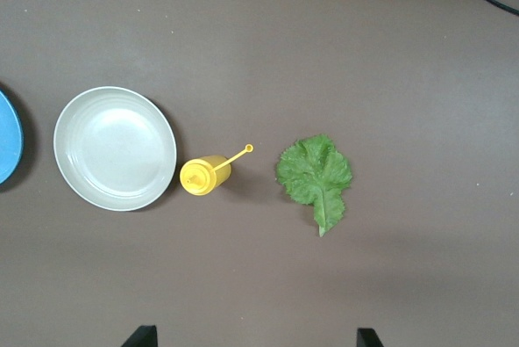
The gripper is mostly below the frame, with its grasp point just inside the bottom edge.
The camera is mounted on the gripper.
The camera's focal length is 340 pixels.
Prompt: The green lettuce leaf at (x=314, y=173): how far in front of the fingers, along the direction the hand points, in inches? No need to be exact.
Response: 16 inches

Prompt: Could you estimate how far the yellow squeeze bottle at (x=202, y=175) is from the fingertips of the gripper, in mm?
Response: 299 millimeters

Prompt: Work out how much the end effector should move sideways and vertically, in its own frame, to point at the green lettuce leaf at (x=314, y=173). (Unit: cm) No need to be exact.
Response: right by 7 centimeters, then up by 8 centimeters

